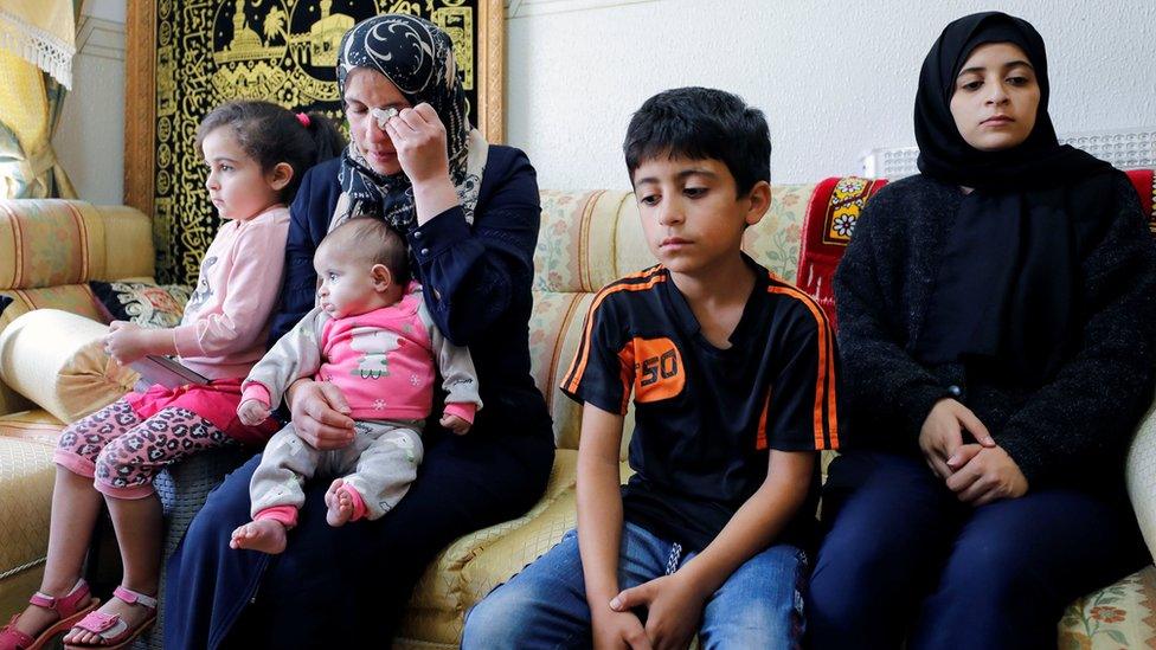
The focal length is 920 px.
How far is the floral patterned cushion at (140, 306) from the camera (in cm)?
231.6
